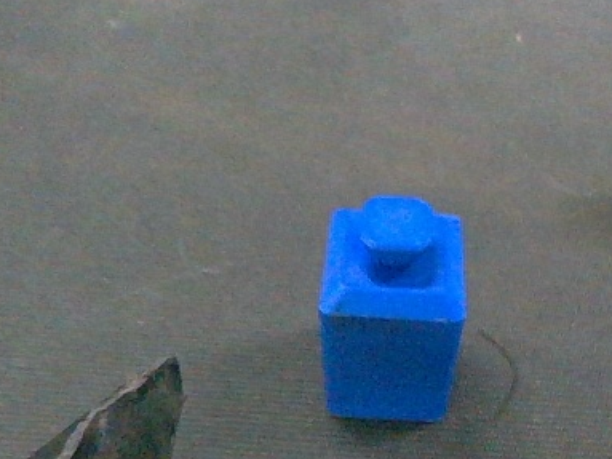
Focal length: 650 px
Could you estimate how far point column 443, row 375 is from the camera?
0.215 m
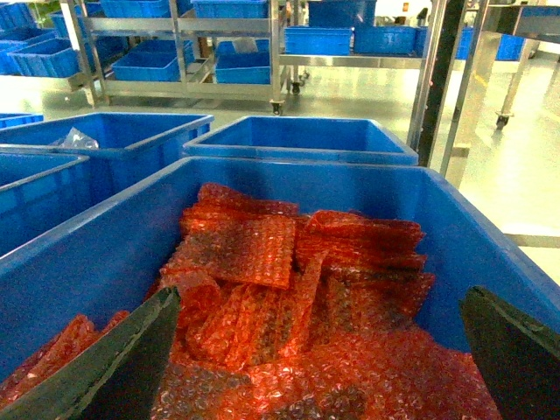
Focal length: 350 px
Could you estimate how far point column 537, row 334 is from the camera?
0.080 m
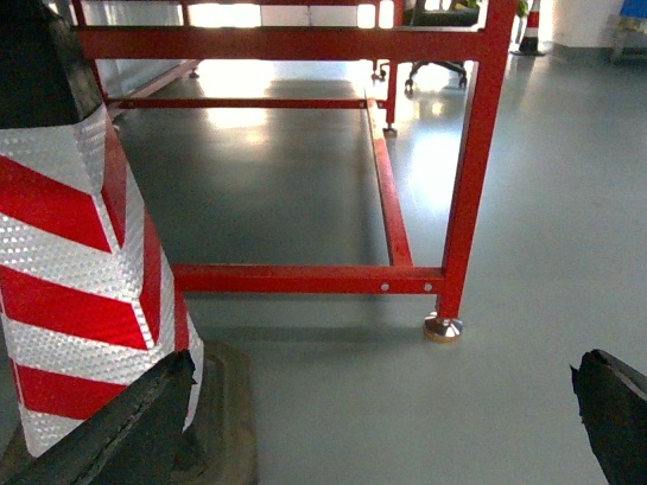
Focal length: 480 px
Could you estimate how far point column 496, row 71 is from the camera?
0.676 m
